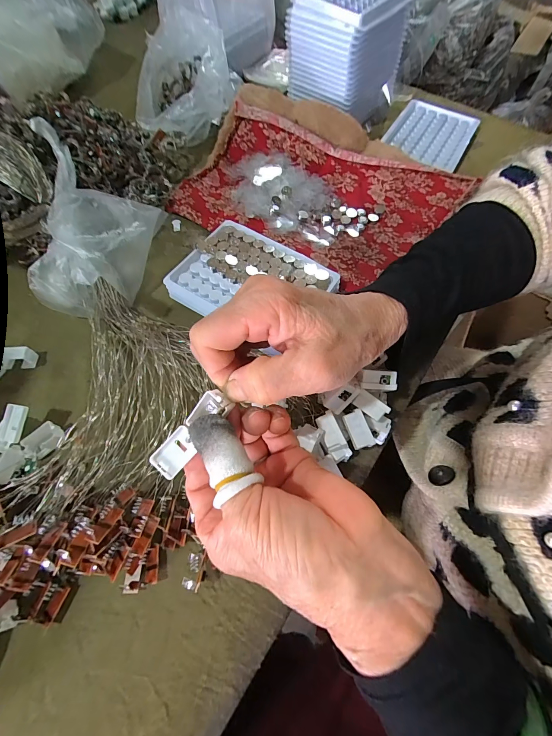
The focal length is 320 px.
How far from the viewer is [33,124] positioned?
30.0 cm

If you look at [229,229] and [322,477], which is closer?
[322,477]

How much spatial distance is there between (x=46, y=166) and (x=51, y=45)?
265mm

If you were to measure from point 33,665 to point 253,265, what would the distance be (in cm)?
31.2

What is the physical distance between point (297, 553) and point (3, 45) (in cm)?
60.7

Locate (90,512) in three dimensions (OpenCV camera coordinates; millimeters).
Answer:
(-116, 90, 199)

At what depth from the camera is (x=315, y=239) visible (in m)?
0.332

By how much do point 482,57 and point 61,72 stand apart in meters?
1.508

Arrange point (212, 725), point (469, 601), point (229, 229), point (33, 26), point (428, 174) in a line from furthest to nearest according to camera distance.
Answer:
point (33, 26)
point (428, 174)
point (229, 229)
point (469, 601)
point (212, 725)

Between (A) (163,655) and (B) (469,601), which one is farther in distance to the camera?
(B) (469,601)

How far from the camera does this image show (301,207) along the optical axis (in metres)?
0.348

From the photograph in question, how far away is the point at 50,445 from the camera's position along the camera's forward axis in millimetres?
237

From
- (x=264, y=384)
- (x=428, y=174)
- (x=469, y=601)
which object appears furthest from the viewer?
(x=428, y=174)

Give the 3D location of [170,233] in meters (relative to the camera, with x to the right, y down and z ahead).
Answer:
(-0.114, -0.146, 0.345)

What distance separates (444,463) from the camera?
0.269 metres

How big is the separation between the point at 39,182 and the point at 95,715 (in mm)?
405

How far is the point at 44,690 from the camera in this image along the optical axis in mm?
183

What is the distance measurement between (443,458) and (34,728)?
31.6 centimetres

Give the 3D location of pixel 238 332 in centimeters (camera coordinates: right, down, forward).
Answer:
(-1.9, -1.8, 15.9)

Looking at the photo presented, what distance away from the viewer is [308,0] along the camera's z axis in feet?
1.143

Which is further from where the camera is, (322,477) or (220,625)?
(220,625)

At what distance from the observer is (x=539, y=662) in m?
0.208

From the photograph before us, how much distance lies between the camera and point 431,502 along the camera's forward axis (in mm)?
259
